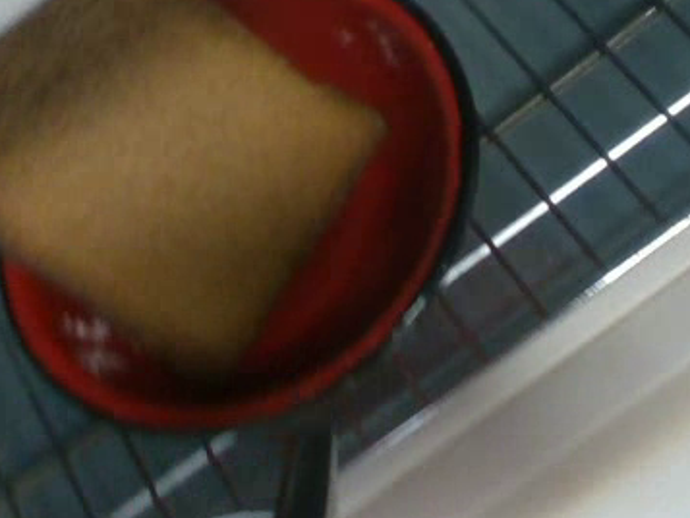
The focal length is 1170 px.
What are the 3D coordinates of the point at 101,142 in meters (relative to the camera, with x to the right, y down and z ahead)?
(-0.075, -0.036, 0.363)

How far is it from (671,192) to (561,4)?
93 millimetres

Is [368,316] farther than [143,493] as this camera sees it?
No

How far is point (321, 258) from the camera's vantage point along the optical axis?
0.391m

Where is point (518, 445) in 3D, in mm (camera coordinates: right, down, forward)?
(56, 60, 372)

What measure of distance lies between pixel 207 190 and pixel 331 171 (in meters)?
0.042

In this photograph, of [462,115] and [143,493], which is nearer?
[462,115]

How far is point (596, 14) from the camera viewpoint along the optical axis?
1.443 feet

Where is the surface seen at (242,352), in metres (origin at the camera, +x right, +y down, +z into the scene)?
(-0.033, 0.031, 0.384)

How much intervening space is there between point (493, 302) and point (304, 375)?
90 millimetres

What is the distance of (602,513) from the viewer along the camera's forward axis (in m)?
0.394

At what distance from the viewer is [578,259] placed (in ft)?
1.328

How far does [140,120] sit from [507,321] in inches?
5.60

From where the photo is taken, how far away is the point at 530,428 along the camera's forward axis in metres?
0.372

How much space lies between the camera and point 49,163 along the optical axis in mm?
359

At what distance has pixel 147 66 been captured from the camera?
1.201 feet

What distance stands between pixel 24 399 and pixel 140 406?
0.487 feet

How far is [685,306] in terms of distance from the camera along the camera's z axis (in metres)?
0.368

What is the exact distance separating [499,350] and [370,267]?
0.188 feet

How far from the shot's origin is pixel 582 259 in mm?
404
